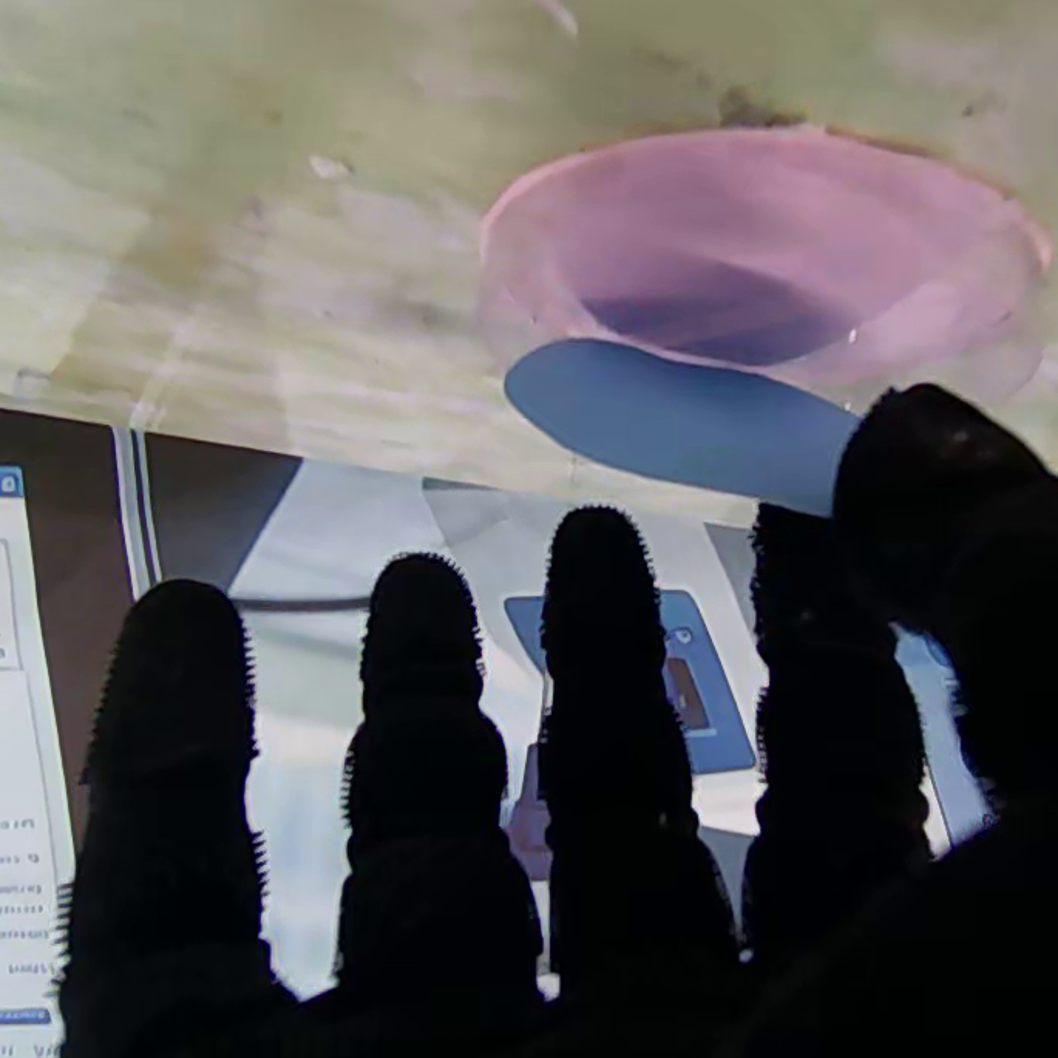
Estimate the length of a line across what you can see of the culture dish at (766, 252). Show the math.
True span ≈ 8.5 cm
Edge pixels: (483, 224), (1036, 280)
Apparent span = √((1036 − 483)² + (280 − 224)²) = 556 px
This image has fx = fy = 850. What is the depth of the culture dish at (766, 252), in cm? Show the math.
Depth = focal length × true span / apparent span = 850 × 8.5 / 556 = 13.0 cm
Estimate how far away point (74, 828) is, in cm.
35.8
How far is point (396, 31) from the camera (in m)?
0.09
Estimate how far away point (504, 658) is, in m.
0.42
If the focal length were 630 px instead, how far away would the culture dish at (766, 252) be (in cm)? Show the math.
Depth = focal length × true span / apparent span = 630 × 8.5 / 556 = 9.6 cm
